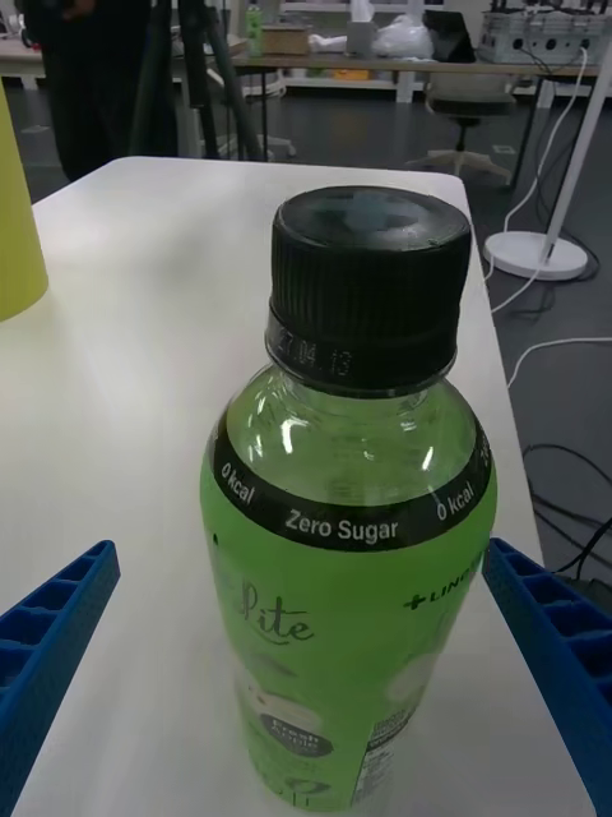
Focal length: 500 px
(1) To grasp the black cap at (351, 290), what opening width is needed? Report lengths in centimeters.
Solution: 2.8 centimeters
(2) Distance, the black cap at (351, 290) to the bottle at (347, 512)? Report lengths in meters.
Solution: 0.036 meters
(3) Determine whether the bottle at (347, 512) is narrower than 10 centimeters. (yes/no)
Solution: yes
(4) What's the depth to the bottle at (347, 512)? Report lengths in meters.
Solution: 0.082 meters
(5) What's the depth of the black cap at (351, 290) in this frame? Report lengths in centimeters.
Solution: 6.8 centimeters
